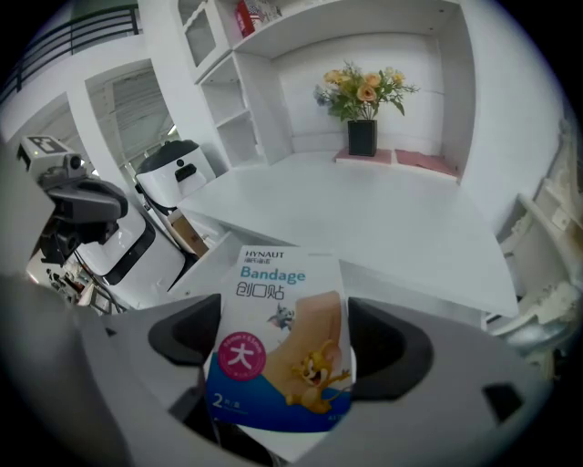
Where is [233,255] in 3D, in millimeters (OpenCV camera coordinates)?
(-144, 62, 368)

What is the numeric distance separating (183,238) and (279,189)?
0.679 metres

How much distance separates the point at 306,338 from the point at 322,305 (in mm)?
25

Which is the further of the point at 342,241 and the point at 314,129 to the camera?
the point at 314,129

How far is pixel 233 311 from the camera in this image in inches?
3.63

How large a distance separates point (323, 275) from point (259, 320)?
58 millimetres

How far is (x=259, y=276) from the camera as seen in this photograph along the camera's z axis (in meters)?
0.106

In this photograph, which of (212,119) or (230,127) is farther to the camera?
(230,127)

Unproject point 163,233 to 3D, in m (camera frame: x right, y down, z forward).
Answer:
(-1.020, -0.005, 0.930)

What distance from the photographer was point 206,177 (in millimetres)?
954

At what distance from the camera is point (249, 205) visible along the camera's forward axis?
337mm

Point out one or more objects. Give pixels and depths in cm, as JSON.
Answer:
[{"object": "packet", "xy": [278, 343], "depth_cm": 7.5}, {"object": "drawer", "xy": [214, 260], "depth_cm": 32.1}]

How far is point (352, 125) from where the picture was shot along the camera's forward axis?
347 mm

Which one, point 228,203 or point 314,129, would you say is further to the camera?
point 314,129

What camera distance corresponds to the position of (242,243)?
39.0 centimetres

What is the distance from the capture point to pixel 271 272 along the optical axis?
0.107m

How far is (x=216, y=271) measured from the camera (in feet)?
1.082

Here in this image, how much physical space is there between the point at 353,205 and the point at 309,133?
561 millimetres
